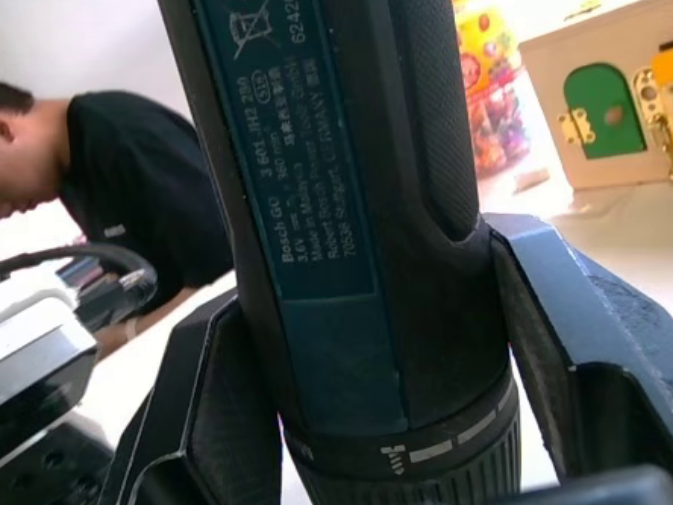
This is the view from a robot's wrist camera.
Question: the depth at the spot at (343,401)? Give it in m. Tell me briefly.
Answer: Looking through the camera, the spot at (343,401) is about 0.080 m away.

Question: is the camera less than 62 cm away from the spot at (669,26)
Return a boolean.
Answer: True

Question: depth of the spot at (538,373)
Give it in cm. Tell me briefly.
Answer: The estimated depth of the spot at (538,373) from the camera is 6.6 cm.

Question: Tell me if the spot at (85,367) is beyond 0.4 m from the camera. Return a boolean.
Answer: False

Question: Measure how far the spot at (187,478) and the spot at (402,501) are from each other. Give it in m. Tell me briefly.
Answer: The real-world distance between the spot at (187,478) and the spot at (402,501) is approximately 0.035 m.

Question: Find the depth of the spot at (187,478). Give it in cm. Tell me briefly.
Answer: Along the camera's viewing axis, the spot at (187,478) is 6.2 cm out.

